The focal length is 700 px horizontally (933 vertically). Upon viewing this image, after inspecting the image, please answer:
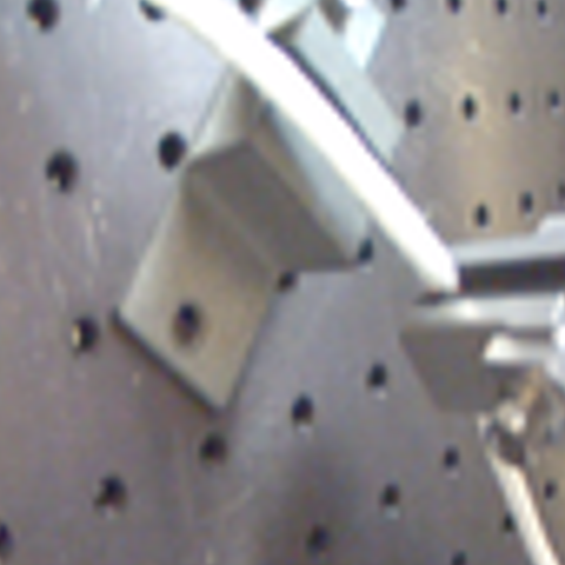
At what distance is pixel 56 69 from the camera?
0.417ft

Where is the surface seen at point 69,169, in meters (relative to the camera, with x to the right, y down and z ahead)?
(-0.042, -0.017, 0.132)

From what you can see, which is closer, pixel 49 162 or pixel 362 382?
pixel 49 162

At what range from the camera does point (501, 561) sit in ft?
0.672

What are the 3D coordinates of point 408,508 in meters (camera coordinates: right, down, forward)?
(0.034, 0.045, 0.180)

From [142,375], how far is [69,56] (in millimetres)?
49

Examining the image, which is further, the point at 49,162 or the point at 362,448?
the point at 362,448

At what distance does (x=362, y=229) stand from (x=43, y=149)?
62 mm

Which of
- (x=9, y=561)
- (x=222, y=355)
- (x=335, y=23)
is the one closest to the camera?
(x=9, y=561)

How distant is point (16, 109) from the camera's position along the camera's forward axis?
0.122 metres

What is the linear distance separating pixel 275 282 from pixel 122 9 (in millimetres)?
55

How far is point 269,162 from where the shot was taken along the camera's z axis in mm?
123

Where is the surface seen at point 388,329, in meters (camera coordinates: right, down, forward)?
(0.027, 0.009, 0.177)

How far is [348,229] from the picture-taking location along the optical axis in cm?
13.2

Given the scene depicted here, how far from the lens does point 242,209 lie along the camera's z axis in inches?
5.59

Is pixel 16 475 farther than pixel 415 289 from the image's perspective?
No

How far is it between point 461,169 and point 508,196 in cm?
2.3

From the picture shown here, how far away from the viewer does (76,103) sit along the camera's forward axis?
0.425 feet

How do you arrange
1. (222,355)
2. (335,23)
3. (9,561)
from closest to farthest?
1. (9,561)
2. (222,355)
3. (335,23)

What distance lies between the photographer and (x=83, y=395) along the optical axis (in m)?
0.129

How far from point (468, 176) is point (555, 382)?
0.105m

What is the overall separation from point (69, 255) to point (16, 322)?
0.046ft

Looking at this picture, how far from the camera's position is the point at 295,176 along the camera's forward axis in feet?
0.412
